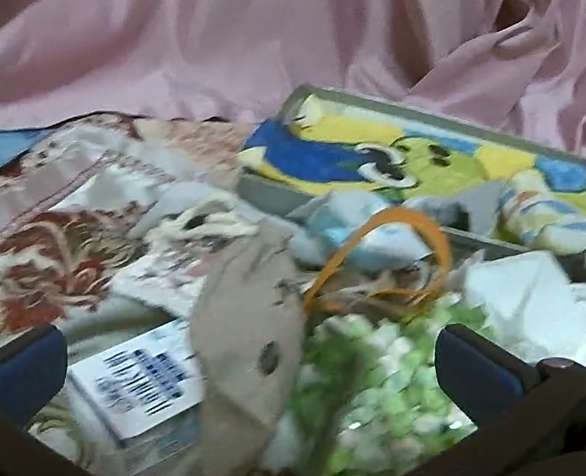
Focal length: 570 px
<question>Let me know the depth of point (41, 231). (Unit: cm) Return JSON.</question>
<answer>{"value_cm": 37}</answer>
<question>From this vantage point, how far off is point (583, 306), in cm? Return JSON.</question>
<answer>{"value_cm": 33}</answer>
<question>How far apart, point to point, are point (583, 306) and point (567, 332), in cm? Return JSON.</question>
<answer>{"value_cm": 2}</answer>
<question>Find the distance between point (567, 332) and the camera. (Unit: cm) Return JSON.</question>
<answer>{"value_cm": 32}</answer>
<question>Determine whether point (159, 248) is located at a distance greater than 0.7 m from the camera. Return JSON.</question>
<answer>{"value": false}</answer>
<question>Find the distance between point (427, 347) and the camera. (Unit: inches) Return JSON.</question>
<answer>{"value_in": 10}</answer>
